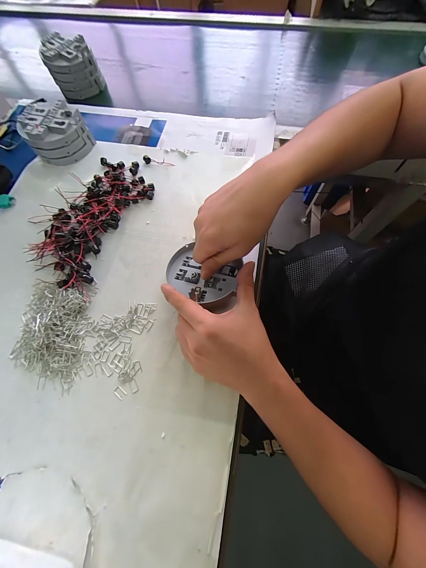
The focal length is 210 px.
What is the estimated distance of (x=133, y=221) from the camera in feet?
1.156

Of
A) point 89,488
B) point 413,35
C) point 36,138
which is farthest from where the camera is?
point 413,35

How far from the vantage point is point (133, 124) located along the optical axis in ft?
1.460

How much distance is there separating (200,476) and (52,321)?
0.847ft

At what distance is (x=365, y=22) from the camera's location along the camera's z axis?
558mm

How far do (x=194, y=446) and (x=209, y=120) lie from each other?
55.2 cm

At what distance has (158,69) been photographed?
0.516 meters

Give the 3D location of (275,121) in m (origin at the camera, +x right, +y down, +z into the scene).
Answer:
(0.120, -0.314, 0.411)

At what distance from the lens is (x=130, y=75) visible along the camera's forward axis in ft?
1.688

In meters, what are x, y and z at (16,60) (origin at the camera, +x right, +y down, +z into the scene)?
(-0.670, -0.760, 0.721)

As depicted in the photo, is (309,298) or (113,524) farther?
(309,298)

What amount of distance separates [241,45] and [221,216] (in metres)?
0.638

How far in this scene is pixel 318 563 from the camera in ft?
2.621

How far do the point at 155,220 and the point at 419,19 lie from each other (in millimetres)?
870

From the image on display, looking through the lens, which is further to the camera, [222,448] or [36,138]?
[36,138]

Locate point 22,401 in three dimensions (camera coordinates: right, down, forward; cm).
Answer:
(-23.5, 14.4, 26.1)

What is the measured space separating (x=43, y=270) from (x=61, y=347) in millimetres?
129

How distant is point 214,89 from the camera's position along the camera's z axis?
1.590 ft

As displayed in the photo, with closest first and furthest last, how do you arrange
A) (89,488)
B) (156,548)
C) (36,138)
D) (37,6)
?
(156,548), (89,488), (36,138), (37,6)

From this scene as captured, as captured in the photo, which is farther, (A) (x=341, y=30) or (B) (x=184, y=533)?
(A) (x=341, y=30)

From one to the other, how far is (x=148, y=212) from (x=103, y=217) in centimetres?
7.2

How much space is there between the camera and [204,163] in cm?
39.1

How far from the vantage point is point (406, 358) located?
292mm
